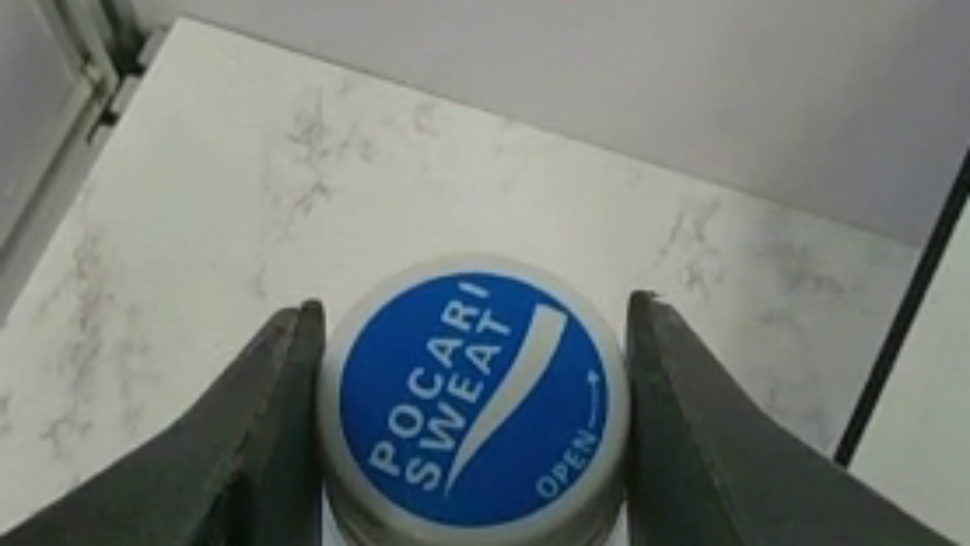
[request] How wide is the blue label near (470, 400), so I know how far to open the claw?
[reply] 2.4 cm.
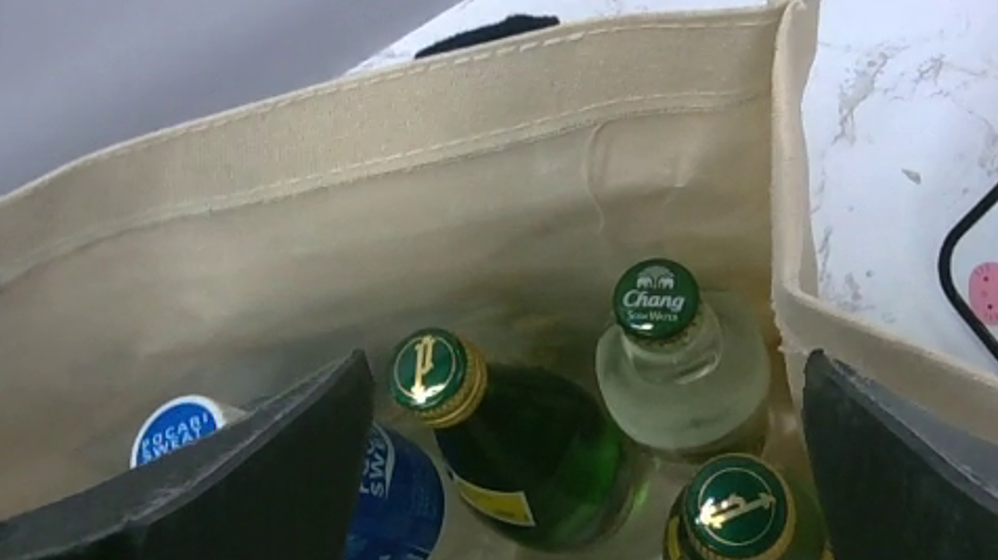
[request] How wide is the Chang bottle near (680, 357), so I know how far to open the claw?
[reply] 6.1 cm.
